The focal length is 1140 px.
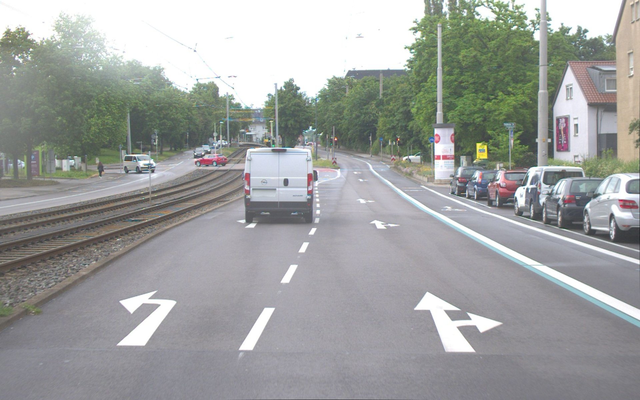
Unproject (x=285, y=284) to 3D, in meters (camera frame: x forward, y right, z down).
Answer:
(15.77, -0.44, 1.22)

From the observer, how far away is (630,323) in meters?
12.0

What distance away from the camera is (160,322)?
1170 cm

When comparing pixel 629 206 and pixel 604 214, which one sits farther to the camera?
pixel 604 214

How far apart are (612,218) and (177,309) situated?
17.0 meters

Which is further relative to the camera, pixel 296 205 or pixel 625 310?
pixel 296 205

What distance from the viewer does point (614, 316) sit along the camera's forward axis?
501 inches

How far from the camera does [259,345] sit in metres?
10.2

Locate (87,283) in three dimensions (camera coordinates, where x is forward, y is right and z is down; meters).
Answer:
(15.56, -3.14, 1.18)

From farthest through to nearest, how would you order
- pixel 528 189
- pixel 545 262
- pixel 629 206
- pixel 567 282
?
1. pixel 528 189
2. pixel 629 206
3. pixel 545 262
4. pixel 567 282

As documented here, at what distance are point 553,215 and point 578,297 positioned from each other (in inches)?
797

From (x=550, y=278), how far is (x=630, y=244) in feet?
28.7

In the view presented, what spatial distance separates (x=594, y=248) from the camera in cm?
2378

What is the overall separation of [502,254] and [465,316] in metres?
9.59

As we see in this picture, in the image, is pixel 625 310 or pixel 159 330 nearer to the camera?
pixel 159 330

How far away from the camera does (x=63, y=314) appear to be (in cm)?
1260

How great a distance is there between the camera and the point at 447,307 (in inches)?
518

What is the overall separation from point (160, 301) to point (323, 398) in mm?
5892

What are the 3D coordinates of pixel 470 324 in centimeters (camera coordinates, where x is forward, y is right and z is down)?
(1175, 157, 131)

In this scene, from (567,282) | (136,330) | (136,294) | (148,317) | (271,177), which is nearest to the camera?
(136,330)

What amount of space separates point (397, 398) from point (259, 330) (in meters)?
3.48

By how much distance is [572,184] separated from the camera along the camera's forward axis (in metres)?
31.7

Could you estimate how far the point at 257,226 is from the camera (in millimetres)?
31412
